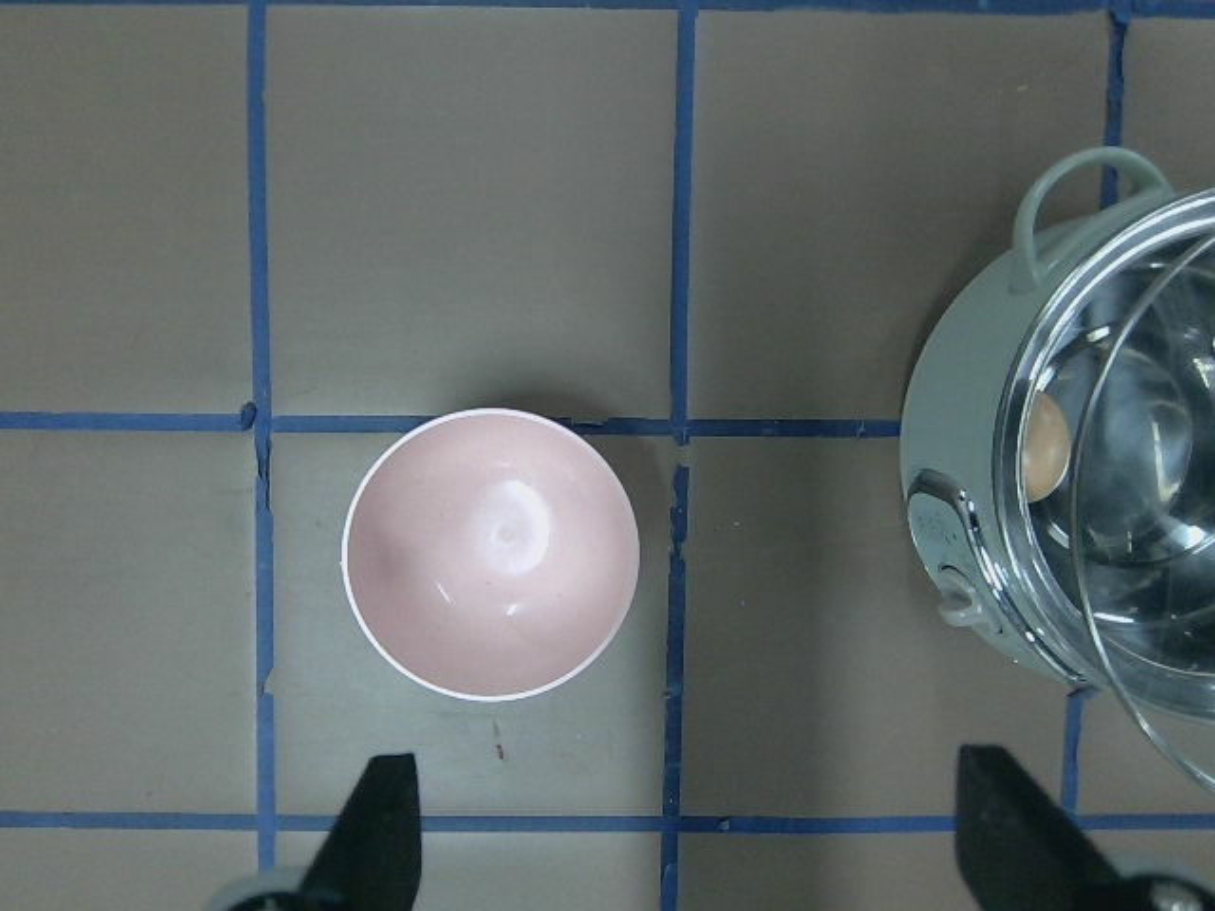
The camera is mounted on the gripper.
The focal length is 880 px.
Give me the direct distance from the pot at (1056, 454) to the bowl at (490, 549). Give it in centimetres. Looks like 30.3 centimetres.
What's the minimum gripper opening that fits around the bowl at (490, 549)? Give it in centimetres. 15.0 centimetres or so.
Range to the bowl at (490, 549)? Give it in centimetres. Around 50.2 centimetres.
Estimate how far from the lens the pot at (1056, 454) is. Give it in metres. Close to 0.438 metres.
